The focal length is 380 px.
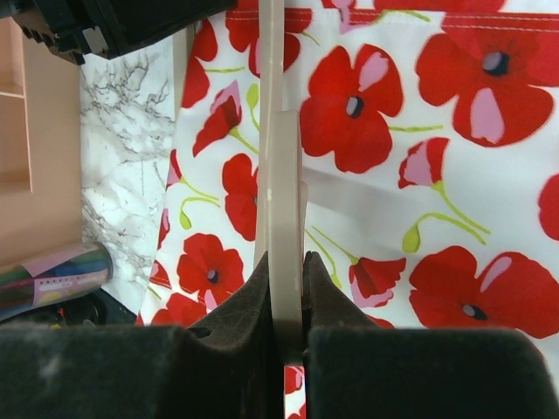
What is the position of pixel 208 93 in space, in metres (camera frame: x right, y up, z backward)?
(-0.044, 0.072, -0.239)

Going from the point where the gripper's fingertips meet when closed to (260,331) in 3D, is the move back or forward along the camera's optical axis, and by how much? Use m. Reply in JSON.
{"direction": "back", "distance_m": 0.072}

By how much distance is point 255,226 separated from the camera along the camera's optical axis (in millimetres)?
232

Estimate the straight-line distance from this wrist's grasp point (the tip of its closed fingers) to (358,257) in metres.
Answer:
0.054

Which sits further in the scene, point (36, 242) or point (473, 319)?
point (36, 242)

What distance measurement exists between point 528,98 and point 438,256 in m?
0.075

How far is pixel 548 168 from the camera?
138mm

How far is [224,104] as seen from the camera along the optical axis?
0.764 feet

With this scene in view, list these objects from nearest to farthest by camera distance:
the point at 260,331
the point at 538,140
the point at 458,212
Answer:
the point at 260,331
the point at 538,140
the point at 458,212

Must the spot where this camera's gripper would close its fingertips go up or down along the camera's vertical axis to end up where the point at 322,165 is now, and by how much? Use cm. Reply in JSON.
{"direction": "up", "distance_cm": 4.3}

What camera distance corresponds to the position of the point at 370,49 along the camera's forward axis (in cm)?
17.6

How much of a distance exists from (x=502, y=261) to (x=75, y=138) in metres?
0.361

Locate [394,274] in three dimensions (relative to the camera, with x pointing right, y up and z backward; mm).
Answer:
(56, -32, -181)

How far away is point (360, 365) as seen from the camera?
0.102 ft

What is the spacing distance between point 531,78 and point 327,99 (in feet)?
0.303

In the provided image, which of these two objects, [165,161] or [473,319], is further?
[165,161]

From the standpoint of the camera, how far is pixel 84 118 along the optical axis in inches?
13.93

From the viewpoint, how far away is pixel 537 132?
13.8cm

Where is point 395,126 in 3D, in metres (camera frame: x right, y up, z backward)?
(0.054, 0.039, -0.174)

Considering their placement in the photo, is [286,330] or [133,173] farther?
[133,173]

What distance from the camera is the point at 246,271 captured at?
24.6 centimetres

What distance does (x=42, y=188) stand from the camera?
13.96 inches

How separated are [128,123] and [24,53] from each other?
0.306 feet

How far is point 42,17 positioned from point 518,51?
18.2 centimetres

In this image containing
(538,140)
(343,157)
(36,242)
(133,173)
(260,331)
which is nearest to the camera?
(260,331)

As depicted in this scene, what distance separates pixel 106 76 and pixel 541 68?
308 mm

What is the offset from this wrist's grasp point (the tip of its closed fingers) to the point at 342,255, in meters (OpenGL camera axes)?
(0.026, -0.004, -0.047)
